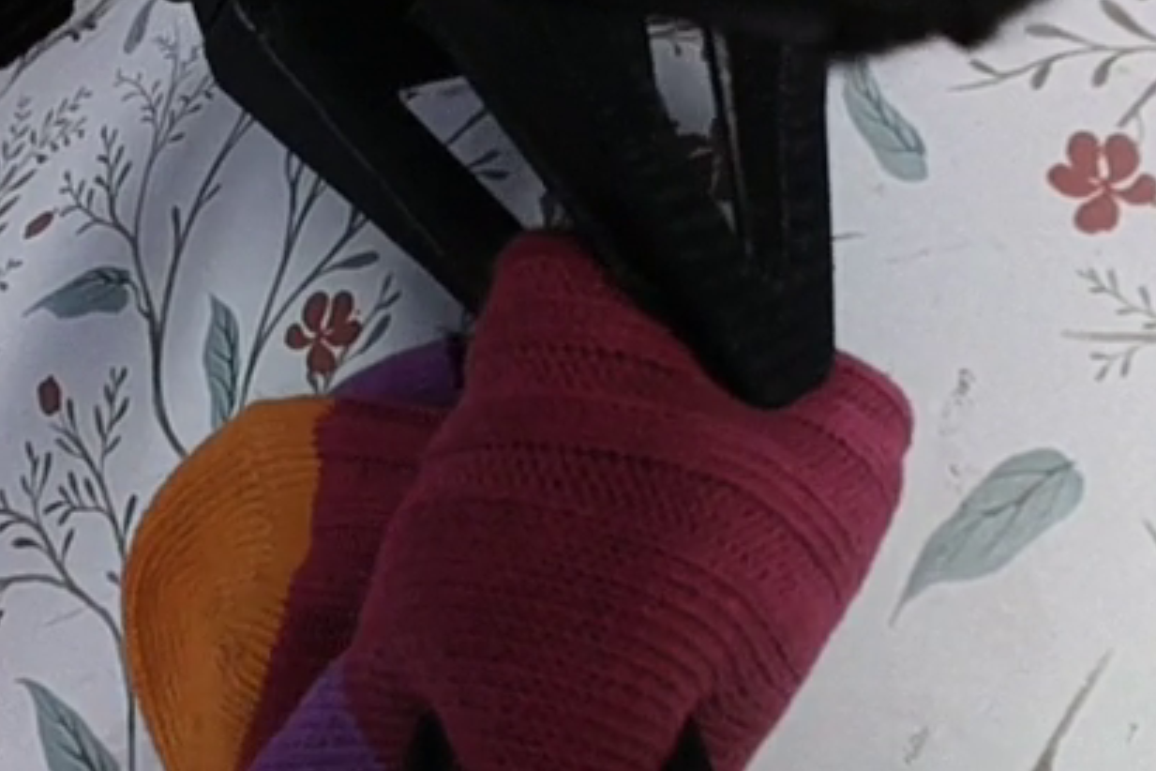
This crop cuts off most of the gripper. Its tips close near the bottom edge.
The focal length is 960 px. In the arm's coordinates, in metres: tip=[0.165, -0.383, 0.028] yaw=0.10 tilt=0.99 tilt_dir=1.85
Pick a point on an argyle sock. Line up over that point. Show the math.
Argyle sock: pixel (625, 555)
Where the gripper would land: (559, 757)
Error right in the picture ≈ 0.012 m
Error up in the picture ≈ 0.018 m
Picture right, in the arm's axes = (cos(yaw), sin(yaw)) = (cos(0.10), sin(0.10)) = (0.995, 0.100)
Picture up, in the arm's axes = (-sin(yaw), cos(yaw)) = (-0.100, 0.995)
Move = error right × picture right + error up × picture up = 0.012 × (0.995, 0.100) + 0.018 × (-0.100, 0.995) = (0.010, 0.019) m
New position = tip + move = (0.165, -0.383) + (0.010, 0.019) = (0.175, -0.364) m
Distance to move = √(0.010² + 0.019²) = 0.021 m
Lined up before the move (within 0.02 m)? 0.021 ≥ 0.02, so no
